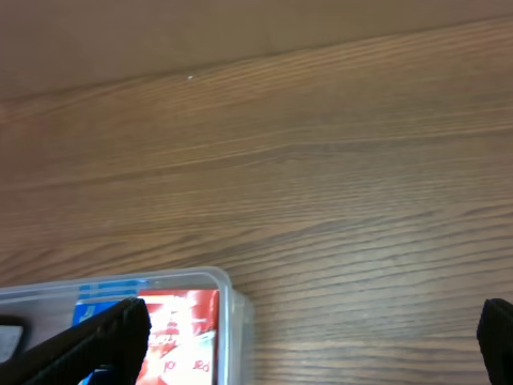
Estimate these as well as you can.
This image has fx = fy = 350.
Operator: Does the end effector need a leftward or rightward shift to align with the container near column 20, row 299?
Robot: Left
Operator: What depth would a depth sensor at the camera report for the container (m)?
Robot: About 0.319 m
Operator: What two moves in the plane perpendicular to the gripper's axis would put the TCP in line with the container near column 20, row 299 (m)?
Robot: 0.269 m to the left / 0.153 m down
